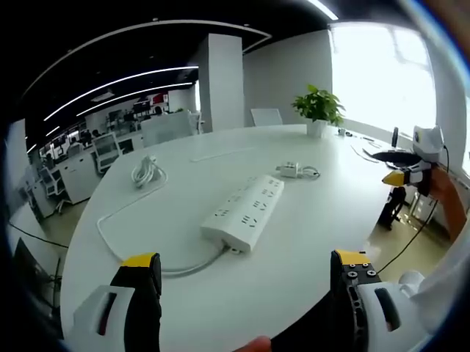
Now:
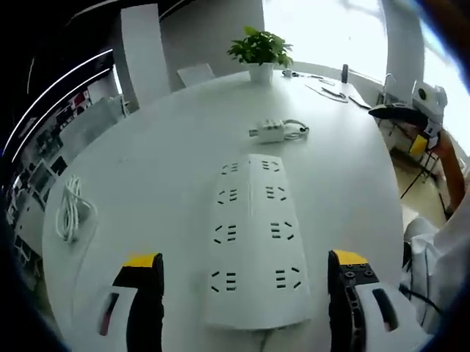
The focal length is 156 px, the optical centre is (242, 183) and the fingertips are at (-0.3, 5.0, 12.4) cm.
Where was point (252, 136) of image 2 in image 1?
[277, 170]
